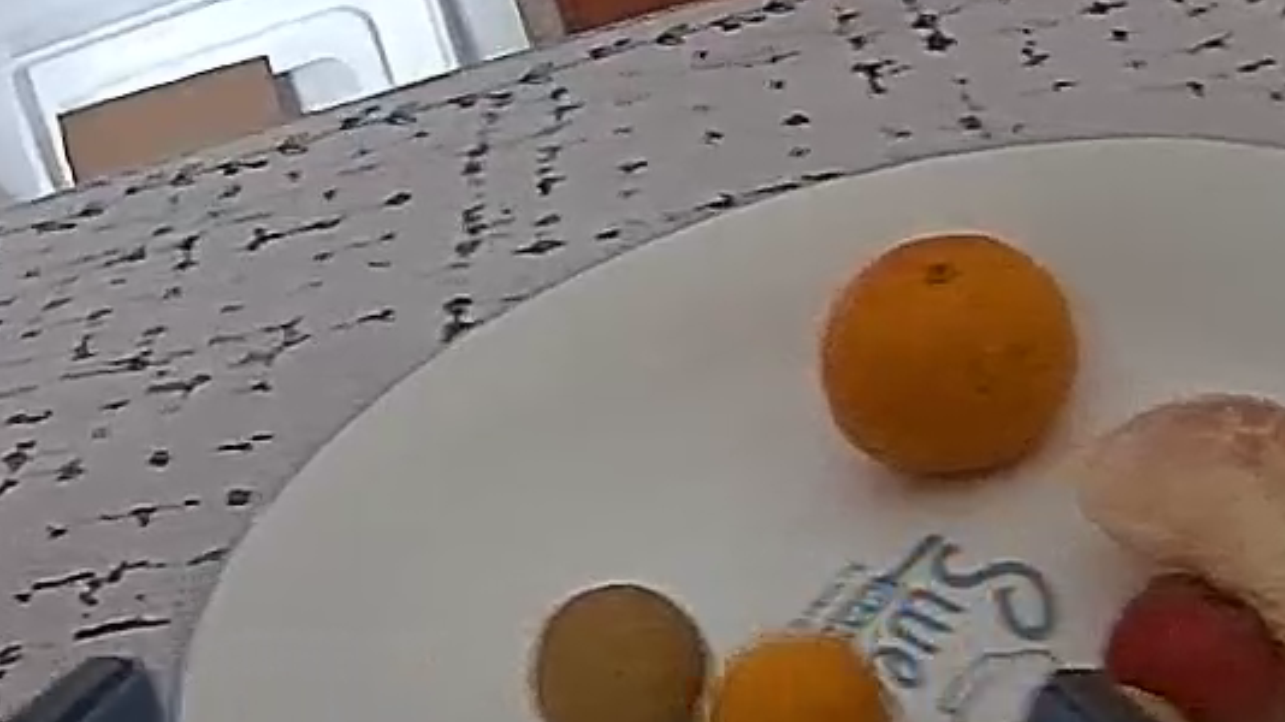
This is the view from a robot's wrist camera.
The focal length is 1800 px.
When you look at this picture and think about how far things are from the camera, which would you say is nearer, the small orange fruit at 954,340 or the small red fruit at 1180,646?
the small red fruit

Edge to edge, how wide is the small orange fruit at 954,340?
4.2 cm

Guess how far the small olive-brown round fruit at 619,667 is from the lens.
24.8 cm

